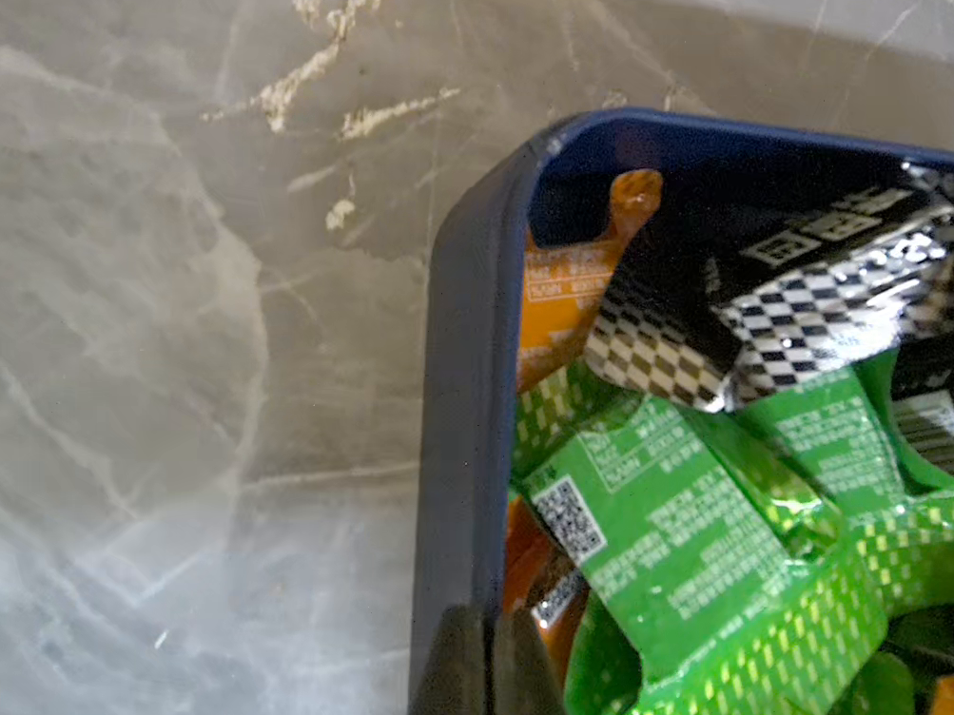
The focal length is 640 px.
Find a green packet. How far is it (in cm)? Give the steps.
Location: (728, 640)
Opposite edges: (580, 629), (862, 565)
Apparent size = √((862 − 580)² + (629 − 565)²) = 289 px
Actual size ≈ 5.8 cm
Depth = focal length × actual size / apparent size = 640 × 5.8 / 289 = 12.8 cm
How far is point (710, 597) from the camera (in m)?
0.117
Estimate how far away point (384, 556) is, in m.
0.144
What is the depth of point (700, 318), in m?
0.122
